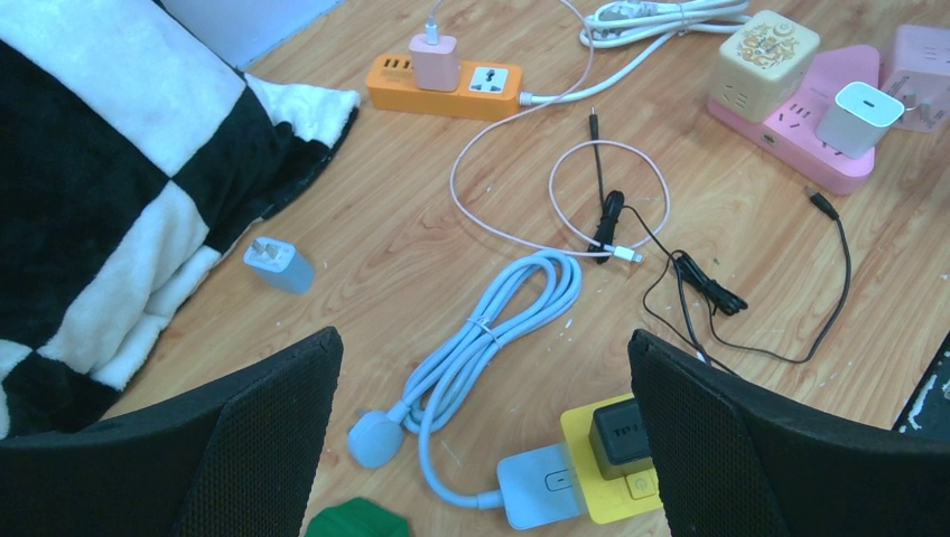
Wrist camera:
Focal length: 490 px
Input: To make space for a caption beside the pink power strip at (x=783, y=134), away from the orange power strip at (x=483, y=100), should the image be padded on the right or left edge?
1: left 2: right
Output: 2
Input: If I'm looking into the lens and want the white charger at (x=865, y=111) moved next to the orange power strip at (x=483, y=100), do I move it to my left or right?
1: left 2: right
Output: 2
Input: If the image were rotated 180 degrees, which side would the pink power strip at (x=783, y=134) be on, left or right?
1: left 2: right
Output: 1
